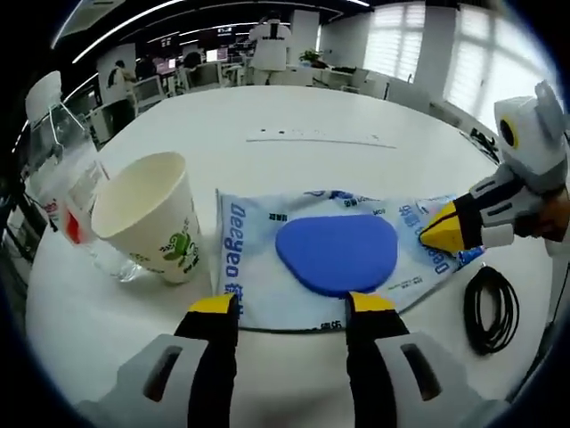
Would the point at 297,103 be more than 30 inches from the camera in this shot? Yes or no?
No
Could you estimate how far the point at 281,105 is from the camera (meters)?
0.449 meters
